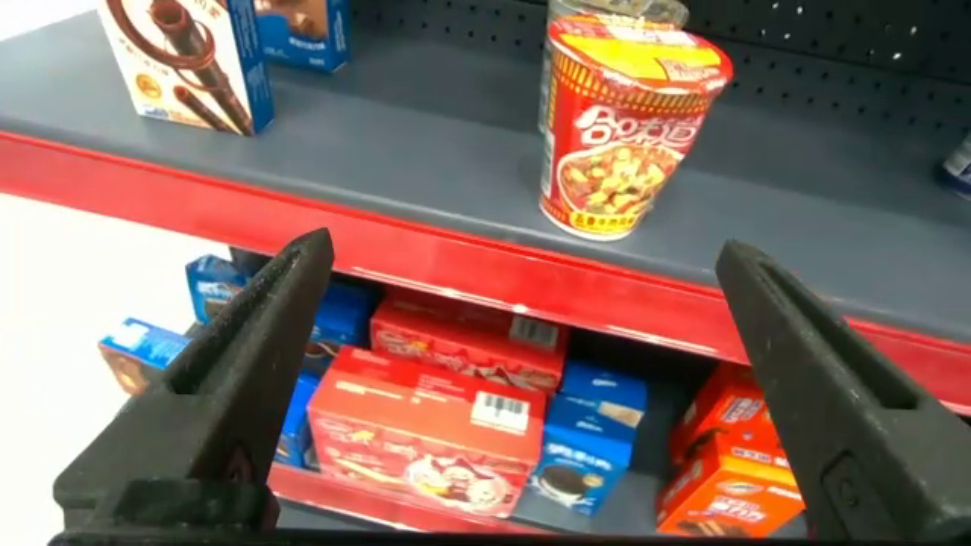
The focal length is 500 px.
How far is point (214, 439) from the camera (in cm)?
7.2
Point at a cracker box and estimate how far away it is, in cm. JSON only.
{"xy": [427, 431], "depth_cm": 49.2}
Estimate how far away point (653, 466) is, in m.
0.639
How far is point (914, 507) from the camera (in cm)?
6.6
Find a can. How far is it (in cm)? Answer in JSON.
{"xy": [642, 75], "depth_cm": 23.2}
